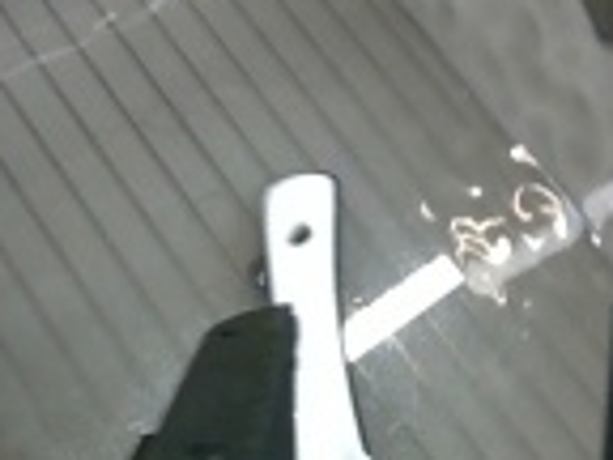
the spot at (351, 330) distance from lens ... 0.208 metres
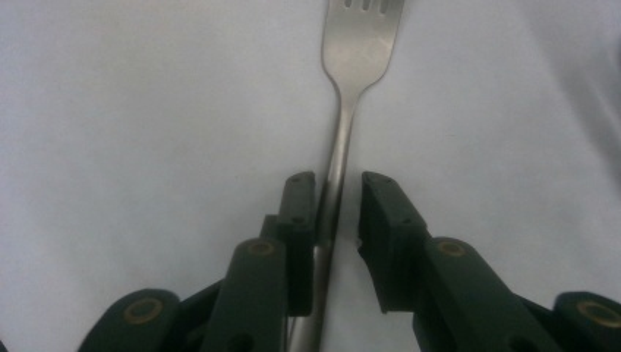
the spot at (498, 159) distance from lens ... 0.110 metres
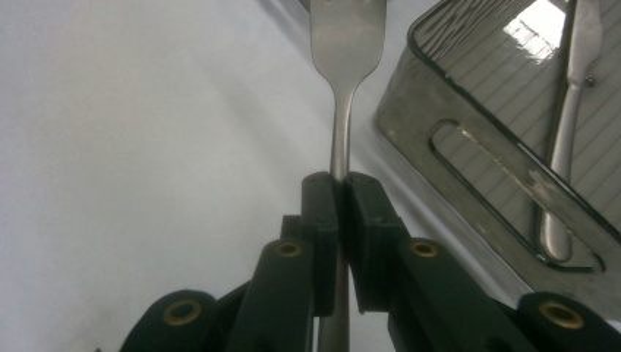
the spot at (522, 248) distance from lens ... 0.151 metres
